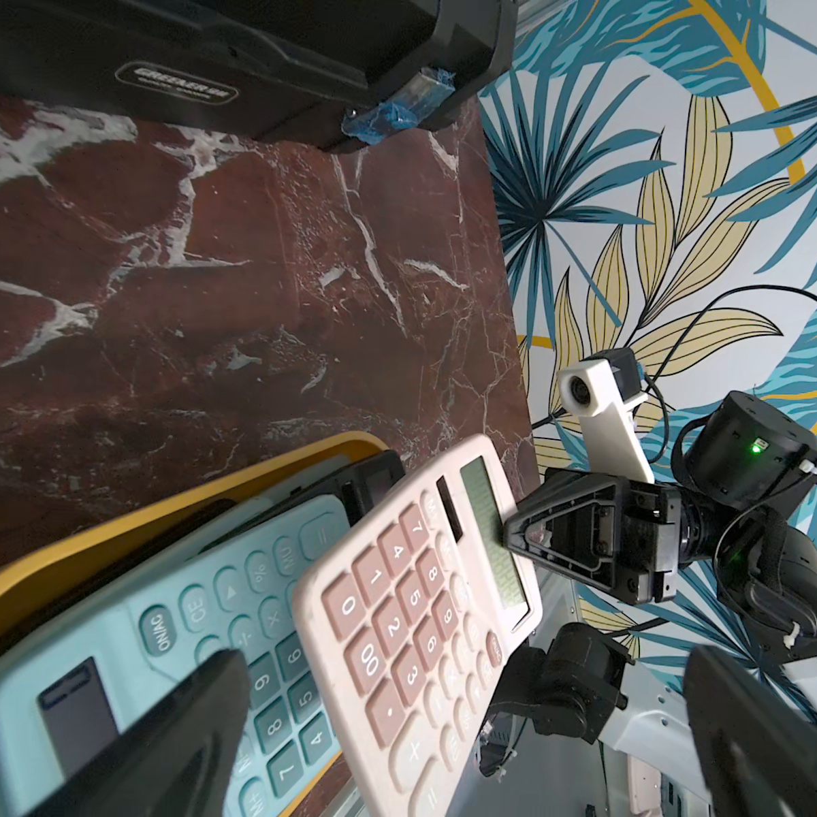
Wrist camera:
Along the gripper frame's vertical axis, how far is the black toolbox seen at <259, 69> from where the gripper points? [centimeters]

Offset is 12.5 cm up.

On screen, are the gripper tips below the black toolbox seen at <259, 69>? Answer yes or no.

Yes.

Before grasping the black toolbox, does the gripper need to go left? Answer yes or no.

Yes

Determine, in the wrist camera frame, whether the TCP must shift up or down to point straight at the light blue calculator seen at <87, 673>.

Should be down.

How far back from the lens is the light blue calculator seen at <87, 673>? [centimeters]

That's 15.5 cm.

